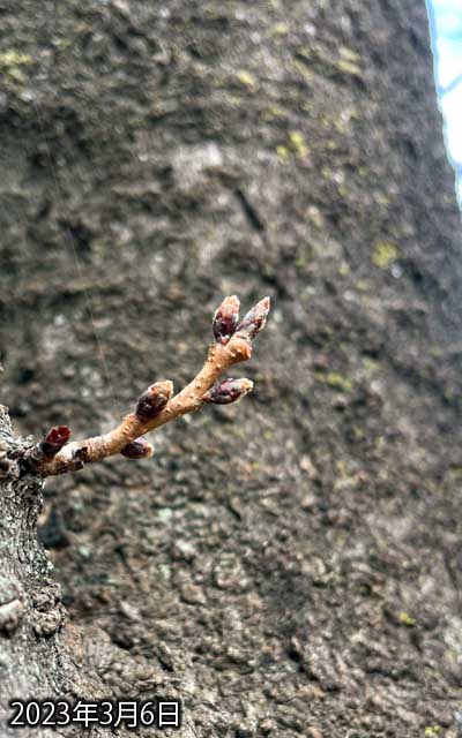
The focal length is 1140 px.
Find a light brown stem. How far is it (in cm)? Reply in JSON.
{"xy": [169, 412], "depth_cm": 15.2}
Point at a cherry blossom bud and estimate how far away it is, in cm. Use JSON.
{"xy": [228, 391], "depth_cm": 15.4}
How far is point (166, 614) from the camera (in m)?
0.192
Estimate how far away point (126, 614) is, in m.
0.192
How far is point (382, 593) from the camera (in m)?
0.203
